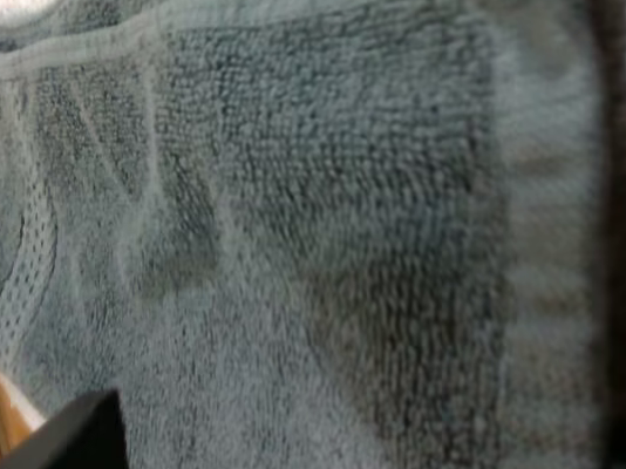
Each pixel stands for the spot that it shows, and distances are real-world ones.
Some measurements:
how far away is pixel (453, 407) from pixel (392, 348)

0.013 m

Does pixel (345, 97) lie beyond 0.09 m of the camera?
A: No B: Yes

B

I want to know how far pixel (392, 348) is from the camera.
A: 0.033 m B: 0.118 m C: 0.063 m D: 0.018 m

B

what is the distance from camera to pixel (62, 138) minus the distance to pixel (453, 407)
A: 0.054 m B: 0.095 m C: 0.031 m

B

